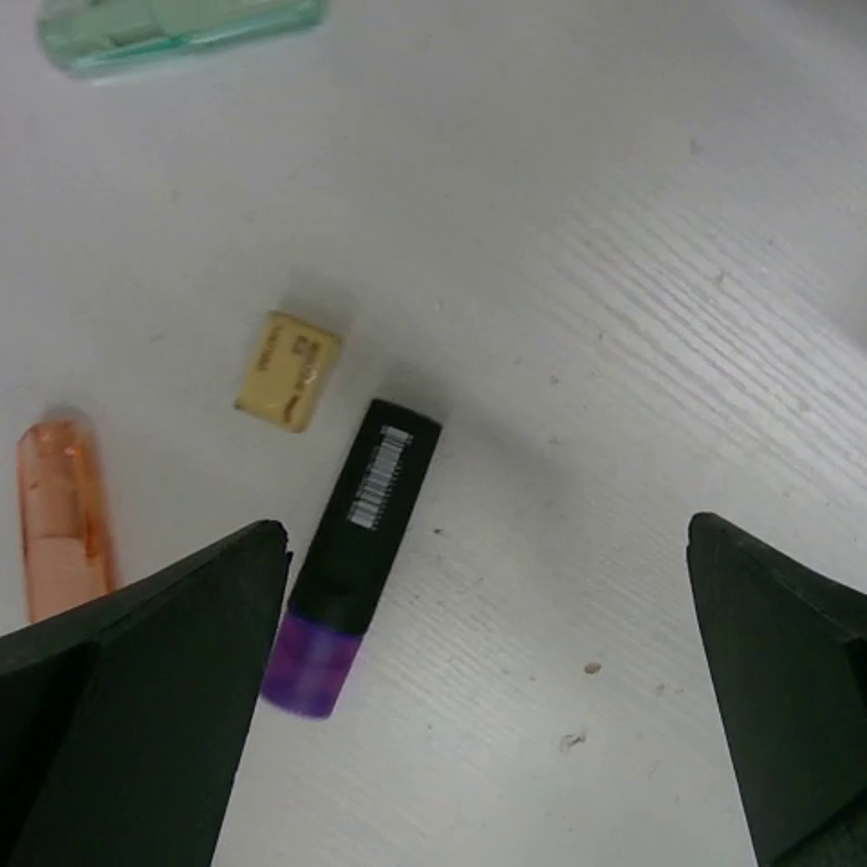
Operator: Given that the orange highlighter at pixel [67, 551] won't move, must the purple highlighter at pixel [360, 531] go left or right to reach it?
Robot: left
Operator: in the photo, which way should the gripper shift sideways to get in line with the green highlighter at pixel [87, 37]?
Robot: left
Operator: If the robot's other arm moved the small tan block at pixel [297, 353] into line with this gripper, toward which side of the image would it move it?
Robot: right
Operator: Relative to the photo, should the green highlighter at pixel [87, 37] be pushed down or up so it arrives at the orange highlighter at pixel [67, 551]?
Robot: down
Operator: Is 4 centimetres forward too far, in the sense that the gripper's fingertips would go past the small tan block at pixel [297, 353]? Reply YES or NO.
Robot: NO
Operator: Answer up or down. In the frame, which way is the purple highlighter at pixel [360, 531] from the green highlighter at pixel [87, 37]?
Robot: down
